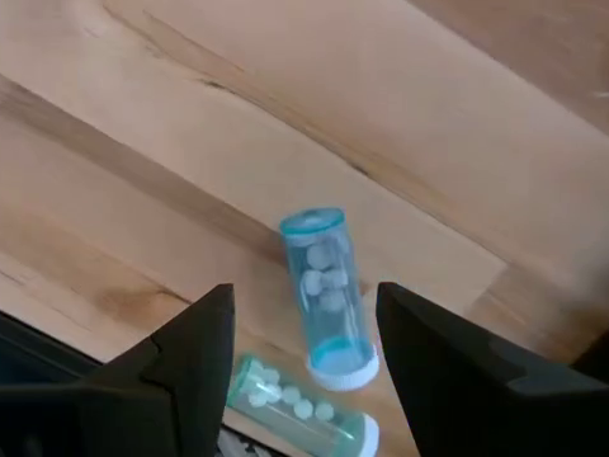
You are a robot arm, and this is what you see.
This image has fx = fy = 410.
the surface at <461, 304> depth (from camera) (millimetres): 169
depth to the surface at <496, 306> (millimetres): 169
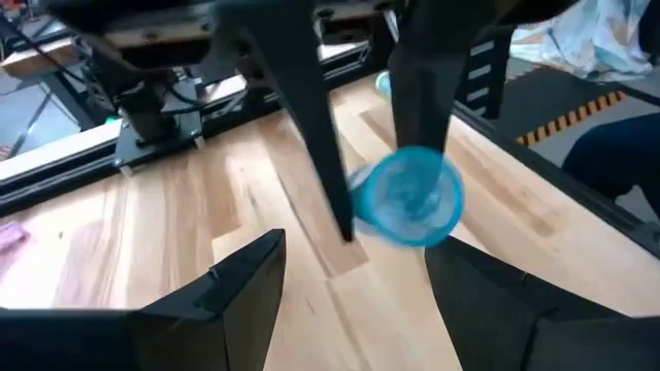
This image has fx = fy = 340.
the surface at <541, 96> depth (from camera) (millimetres): 1801
depth to the surface at <488, 275> (millimetres): 73
